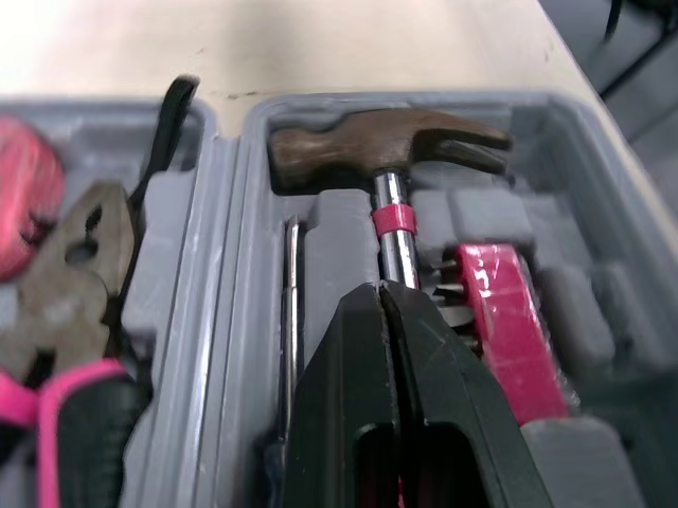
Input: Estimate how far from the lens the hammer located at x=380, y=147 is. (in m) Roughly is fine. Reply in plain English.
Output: The range from the camera to the hammer located at x=380, y=147 is 0.13 m.
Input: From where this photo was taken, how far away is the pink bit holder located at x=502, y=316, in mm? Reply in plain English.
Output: Relative to the camera, the pink bit holder located at x=502, y=316 sits at a depth of 97 mm.
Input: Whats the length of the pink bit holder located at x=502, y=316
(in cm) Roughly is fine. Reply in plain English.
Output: At full length, the pink bit holder located at x=502, y=316 measures close to 4 cm.
